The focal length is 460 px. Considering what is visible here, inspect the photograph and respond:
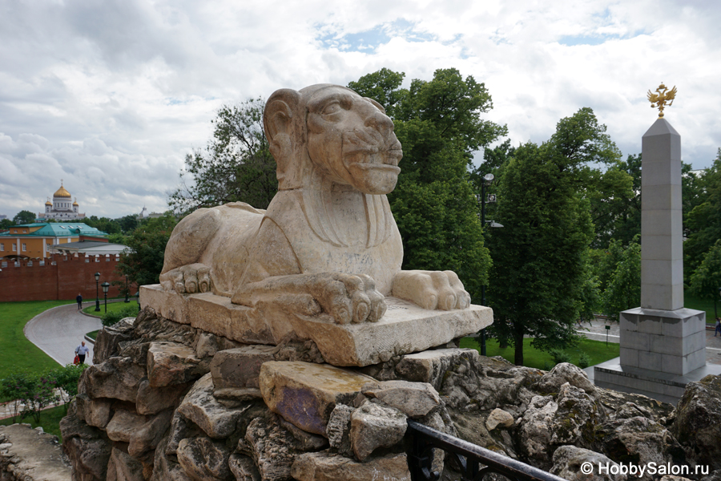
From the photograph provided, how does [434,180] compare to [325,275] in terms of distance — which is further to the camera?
[434,180]

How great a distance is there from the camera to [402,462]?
208 centimetres

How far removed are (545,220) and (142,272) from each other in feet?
56.1

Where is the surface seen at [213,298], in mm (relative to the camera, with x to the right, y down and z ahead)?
(-1238, 489, 3902)

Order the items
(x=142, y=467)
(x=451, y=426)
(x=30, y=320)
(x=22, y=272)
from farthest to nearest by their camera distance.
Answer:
(x=22, y=272)
(x=30, y=320)
(x=142, y=467)
(x=451, y=426)

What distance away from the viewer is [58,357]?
17.3 meters

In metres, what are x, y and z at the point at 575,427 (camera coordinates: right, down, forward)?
(1.13, 0.98, 2.44)

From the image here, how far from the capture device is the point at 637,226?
30.0 m

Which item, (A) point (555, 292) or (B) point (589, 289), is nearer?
(A) point (555, 292)

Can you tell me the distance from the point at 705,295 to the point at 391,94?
18.8m

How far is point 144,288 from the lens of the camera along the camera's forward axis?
5.18 metres

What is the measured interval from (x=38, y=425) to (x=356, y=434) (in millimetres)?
11826

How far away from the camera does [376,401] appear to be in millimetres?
2303

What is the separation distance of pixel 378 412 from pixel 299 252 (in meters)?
1.37

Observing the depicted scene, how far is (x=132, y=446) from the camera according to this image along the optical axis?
12.1ft

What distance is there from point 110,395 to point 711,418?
14.4ft

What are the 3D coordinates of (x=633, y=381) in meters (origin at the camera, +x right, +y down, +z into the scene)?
(6.15, 3.17, 10.45)

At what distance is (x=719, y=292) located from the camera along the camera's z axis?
2038 cm

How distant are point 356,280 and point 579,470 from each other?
147 cm

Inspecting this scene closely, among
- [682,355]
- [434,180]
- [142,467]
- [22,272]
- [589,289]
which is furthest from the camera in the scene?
[22,272]

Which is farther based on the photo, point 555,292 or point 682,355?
point 555,292

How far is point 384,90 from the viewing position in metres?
17.4

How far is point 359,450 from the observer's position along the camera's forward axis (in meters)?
2.08
